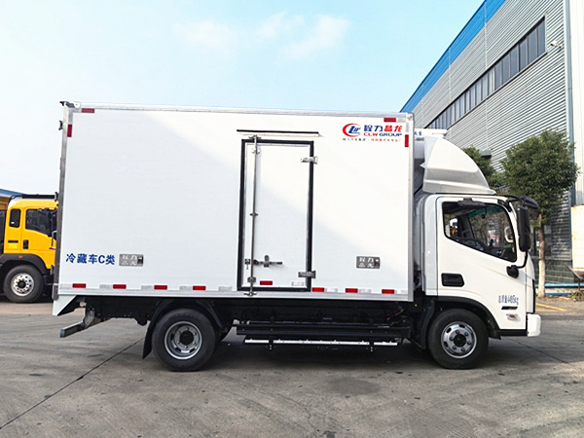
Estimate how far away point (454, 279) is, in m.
5.611
